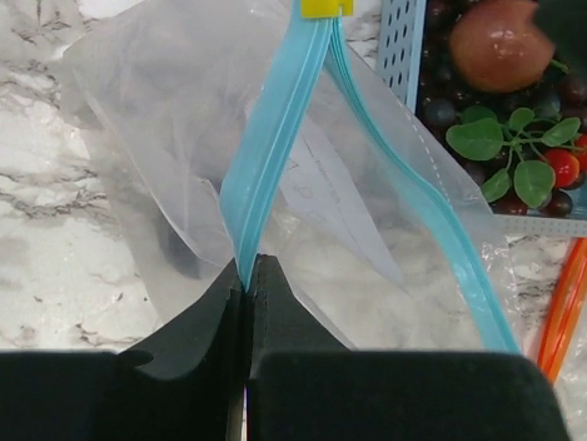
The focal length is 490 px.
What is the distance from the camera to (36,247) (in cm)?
33.3

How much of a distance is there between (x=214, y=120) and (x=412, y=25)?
0.497 ft

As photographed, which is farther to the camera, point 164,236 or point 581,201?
point 581,201

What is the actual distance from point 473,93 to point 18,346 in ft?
1.18

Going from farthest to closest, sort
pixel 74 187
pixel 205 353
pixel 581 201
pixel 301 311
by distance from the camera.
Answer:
pixel 581 201
pixel 74 187
pixel 301 311
pixel 205 353

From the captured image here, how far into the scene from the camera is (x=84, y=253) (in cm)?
34.0

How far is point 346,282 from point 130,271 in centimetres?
16.2

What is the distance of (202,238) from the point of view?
13.20 inches

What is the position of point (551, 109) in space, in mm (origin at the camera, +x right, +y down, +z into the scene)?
(168, -72, 321)

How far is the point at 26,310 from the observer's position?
13.29 inches

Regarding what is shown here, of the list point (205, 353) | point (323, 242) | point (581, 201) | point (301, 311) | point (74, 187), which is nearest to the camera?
point (205, 353)

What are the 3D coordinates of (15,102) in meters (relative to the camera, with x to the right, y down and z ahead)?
(-0.185, -0.079, 0.316)

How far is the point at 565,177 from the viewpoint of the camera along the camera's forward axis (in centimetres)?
31.8

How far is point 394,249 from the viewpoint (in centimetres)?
39.0

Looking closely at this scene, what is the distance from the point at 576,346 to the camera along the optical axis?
434 millimetres

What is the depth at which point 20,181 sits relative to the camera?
0.32m

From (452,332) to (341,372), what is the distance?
1.338ft

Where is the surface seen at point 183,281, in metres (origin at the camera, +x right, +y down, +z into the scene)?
(-0.080, 0.044, 0.354)

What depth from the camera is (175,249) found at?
0.35 meters

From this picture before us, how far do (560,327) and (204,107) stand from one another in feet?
1.11

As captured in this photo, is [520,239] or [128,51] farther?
[520,239]

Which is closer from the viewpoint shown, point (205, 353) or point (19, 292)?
point (205, 353)

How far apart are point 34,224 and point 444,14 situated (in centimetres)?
31.1
